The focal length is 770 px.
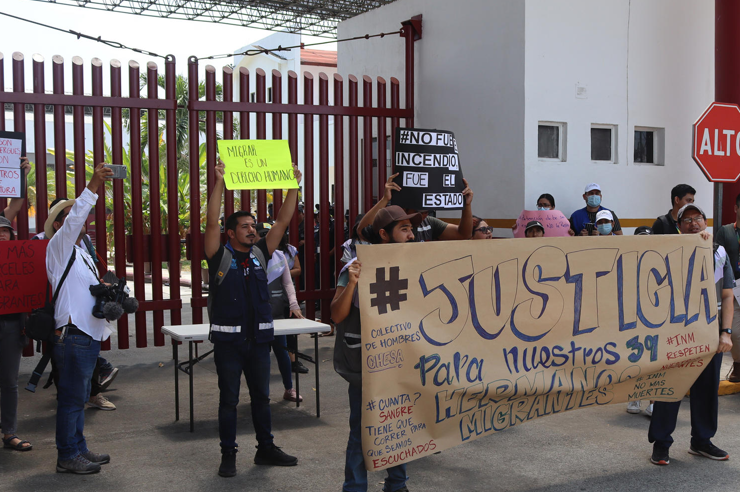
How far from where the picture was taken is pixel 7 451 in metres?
5.77

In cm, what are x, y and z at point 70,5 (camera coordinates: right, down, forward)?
(-1098, -885, 2843)

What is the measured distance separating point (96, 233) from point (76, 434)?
325cm

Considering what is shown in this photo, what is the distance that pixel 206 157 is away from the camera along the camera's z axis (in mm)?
8740

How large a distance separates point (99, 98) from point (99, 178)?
3.29 metres

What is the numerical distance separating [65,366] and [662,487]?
157 inches

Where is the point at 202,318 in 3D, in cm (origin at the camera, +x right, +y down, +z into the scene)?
(-214, 93, 997)

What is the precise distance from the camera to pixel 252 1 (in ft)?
96.3

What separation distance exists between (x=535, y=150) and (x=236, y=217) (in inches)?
206

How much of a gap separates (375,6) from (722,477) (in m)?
28.3

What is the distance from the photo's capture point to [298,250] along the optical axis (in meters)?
10.3

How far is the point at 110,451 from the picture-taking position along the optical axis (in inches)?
229

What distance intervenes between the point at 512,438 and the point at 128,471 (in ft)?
9.37

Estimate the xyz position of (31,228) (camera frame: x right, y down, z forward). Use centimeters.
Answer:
(-892, -46, 2052)

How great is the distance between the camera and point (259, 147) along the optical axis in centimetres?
745

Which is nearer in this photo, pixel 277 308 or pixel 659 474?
pixel 659 474

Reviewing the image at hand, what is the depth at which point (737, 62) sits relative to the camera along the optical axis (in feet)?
31.9

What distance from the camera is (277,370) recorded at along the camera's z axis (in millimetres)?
8870

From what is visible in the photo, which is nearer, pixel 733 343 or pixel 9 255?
pixel 9 255

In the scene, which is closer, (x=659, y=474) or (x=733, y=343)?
(x=659, y=474)

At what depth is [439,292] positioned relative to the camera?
14.7ft
